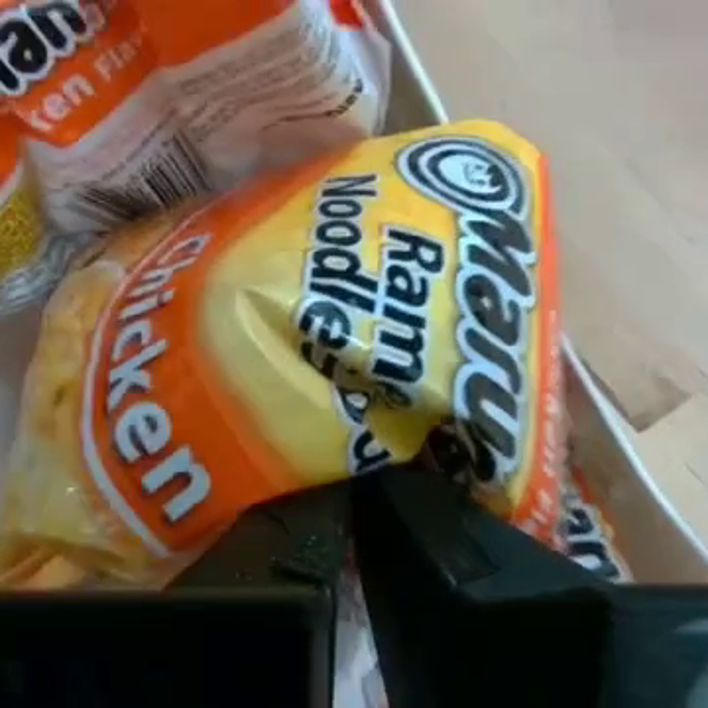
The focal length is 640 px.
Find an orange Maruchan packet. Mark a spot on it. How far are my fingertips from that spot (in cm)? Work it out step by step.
Where the fingertips would meet: at (356, 458), depth ≈ 10.9 cm
Orange Maruchan packet: at (309, 323), depth ≈ 7.8 cm
Forward = object depth - fingertip depth = 7.8 - 10.9 = -3.1 cm
Right of the fingertips ≈ -0.9 cm
Down from the fingertips ≈ -2.2 cm
Total distance = √(forward² + right² + down²) = √((-3.1)² + (-0.9)² + (-2.2)²) = 3.9 cm
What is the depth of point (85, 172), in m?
0.103
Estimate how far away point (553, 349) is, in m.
0.094
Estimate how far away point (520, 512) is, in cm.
8.0
